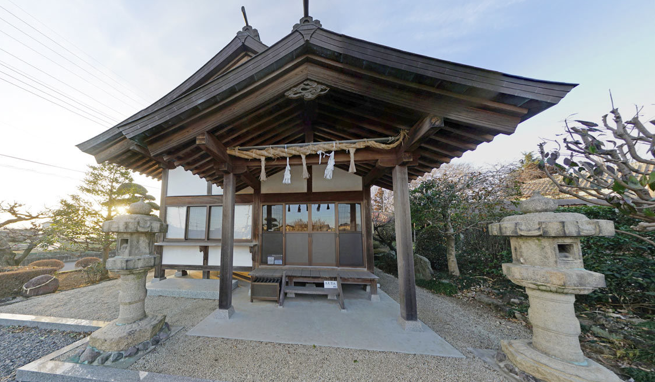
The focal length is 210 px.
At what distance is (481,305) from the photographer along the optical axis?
14.6 ft

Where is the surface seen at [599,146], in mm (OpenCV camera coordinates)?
(4686, -760, 3694)

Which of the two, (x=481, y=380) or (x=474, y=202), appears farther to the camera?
(x=474, y=202)

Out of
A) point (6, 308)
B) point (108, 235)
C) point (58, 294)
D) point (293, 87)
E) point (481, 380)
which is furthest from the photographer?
point (108, 235)

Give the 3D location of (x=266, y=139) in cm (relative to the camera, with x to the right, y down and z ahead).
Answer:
(-123, -102, 426)

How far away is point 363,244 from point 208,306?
3.62 meters

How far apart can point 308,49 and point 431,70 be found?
1573mm

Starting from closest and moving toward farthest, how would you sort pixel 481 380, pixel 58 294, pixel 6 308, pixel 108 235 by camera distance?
pixel 481 380
pixel 6 308
pixel 58 294
pixel 108 235

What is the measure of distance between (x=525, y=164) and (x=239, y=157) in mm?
14034

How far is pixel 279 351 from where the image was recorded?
2629 mm

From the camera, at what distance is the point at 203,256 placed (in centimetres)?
605

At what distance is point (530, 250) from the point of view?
2123 mm

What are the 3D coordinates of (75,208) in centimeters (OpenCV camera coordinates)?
(-947, 67, 791)

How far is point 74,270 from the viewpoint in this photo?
8609 mm

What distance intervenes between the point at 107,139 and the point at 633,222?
9.33 meters

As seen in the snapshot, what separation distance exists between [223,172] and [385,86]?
3000mm

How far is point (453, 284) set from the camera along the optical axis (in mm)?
5543

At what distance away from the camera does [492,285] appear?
5.04 m

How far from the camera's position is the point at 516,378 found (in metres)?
2.07

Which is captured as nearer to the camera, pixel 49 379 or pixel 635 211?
pixel 49 379

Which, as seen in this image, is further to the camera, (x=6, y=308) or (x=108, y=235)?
(x=108, y=235)

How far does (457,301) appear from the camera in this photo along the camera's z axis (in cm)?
472

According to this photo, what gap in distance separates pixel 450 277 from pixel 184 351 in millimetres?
6356
